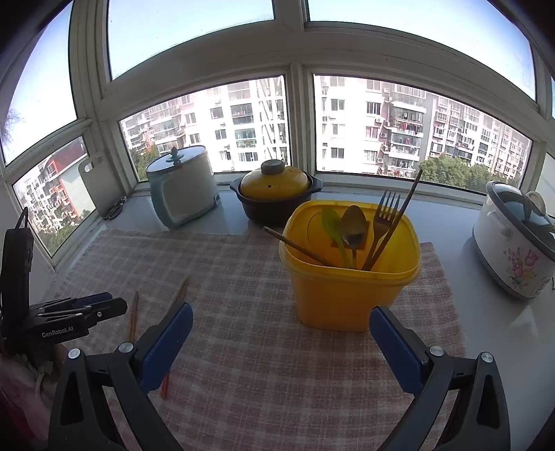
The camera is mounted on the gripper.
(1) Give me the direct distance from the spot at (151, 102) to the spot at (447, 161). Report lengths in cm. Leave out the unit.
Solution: 93.0
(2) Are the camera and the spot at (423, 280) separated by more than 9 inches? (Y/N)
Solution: Y
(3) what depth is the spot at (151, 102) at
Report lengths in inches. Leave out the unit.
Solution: 18.7
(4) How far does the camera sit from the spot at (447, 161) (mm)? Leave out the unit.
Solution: 462
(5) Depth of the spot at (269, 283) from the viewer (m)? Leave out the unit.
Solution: 0.344
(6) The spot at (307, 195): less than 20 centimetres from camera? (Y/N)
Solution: N
